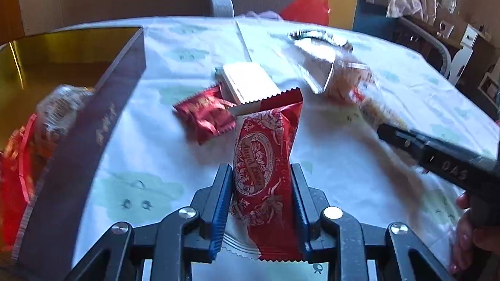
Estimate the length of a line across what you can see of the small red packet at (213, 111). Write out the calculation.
Physical size ≈ 5.0 cm
Opposite edges: (184, 126), (233, 102)
Size in the image = √((233 - 184)² + (126 - 102)²) = 55 px
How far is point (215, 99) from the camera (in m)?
0.199
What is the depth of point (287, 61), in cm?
32.5
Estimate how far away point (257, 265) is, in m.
0.112
